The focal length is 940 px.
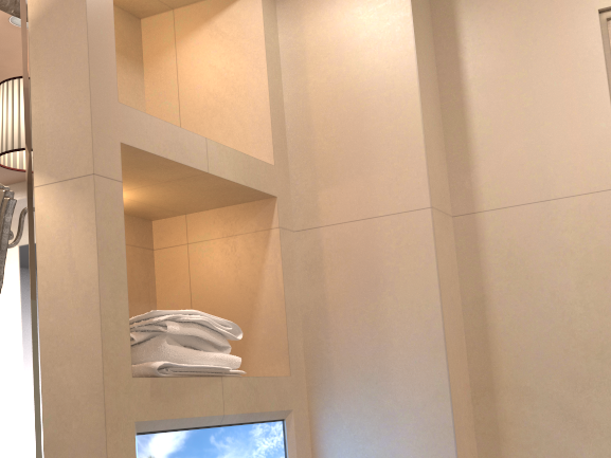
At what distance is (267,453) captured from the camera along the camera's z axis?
2.14 meters

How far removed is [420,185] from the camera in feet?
7.38

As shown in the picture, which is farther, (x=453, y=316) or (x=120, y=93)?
(x=120, y=93)

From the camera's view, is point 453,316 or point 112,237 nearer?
point 112,237

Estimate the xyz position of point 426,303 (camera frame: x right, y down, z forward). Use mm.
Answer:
(285, 175, 2202)

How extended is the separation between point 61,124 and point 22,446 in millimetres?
590

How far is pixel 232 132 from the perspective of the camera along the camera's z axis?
2.43 m

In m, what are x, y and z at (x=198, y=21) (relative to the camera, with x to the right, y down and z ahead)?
(-0.28, -0.55, 2.52)

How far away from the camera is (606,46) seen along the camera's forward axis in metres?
2.25

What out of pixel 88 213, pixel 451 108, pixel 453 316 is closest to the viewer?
pixel 88 213

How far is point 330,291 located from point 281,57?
64cm

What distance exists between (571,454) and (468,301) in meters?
0.44

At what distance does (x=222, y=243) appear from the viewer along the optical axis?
7.86 ft

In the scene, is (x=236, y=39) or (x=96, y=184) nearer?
(x=96, y=184)

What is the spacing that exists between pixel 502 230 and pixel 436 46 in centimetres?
52

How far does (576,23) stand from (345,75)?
0.58 m

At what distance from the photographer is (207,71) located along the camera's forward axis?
2491mm

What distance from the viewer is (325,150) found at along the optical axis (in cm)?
238

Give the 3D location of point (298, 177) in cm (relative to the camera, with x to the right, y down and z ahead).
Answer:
(-2, -13, 241)

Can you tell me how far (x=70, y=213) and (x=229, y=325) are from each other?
505 millimetres

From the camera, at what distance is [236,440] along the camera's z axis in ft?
6.67

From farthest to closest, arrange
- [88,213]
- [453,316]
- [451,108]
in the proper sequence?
[451,108] > [453,316] > [88,213]

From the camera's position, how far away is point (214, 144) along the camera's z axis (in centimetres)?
212
